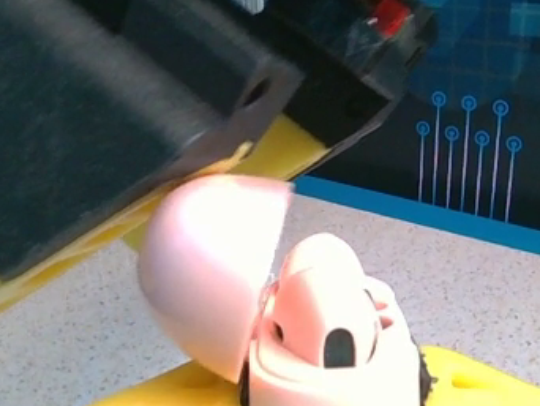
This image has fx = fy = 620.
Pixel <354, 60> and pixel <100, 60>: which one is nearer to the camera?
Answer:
pixel <100, 60>
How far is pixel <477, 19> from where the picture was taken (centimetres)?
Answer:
62.7
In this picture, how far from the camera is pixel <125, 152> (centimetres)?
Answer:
7.3
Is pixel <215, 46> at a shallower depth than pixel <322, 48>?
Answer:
yes
